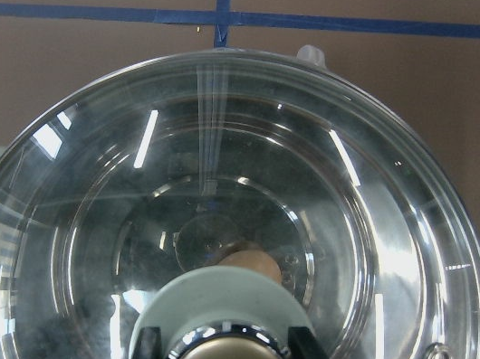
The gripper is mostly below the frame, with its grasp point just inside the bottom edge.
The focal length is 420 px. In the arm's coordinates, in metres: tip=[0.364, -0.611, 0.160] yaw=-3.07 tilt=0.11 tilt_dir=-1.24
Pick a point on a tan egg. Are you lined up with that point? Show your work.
Tan egg: pixel (255, 259)
Spot straight below the gripper: (224, 350)
Error right in the image ~ 0.027 m
Error up in the image ~ 0.016 m
Image right, in the arm's axes = (cos(yaw), sin(yaw)) = (cos(-3.07), sin(-3.07)) = (-0.997, -0.072)
Image up, in the arm's axes = (-sin(yaw), cos(yaw)) = (0.072, -0.997)
Move = error right * image right + error up * image up = 0.027 * (-0.997, -0.072) + 0.016 * (0.072, -0.997) = (-0.026, -0.018) m
Goal = tip + move = (0.364, -0.611) + (-0.026, -0.018) = (0.338, -0.629) m
Distance to move = sqrt((-0.026)**2 + (-0.018)**2) = 0.032 m
Lined up (within 0.02 m)? 0.032 >= 0.02, so no
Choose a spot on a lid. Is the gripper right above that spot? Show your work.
Lid: pixel (183, 160)
Spot straight below the gripper: (224, 350)
Error right in the image ~ -0.020 m
Error up in the image ~ 0.083 m
Image right, in the arm's axes = (cos(yaw), sin(yaw)) = (cos(-3.07), sin(-3.07)) = (-0.997, -0.072)
Image up, in the arm's axes = (-sin(yaw), cos(yaw)) = (0.072, -0.997)
Move = error right * image right + error up * image up = -0.020 * (-0.997, -0.072) + 0.083 * (0.072, -0.997) = (0.026, -0.081) m
Goal = tip + move = (0.364, -0.611) + (0.026, -0.081) = (0.390, -0.692) m
Distance to move = sqrt(0.026**2 + (-0.081)**2) = 0.085 m
Lined up (within 0.02 m)? 0.085 >= 0.02, so no
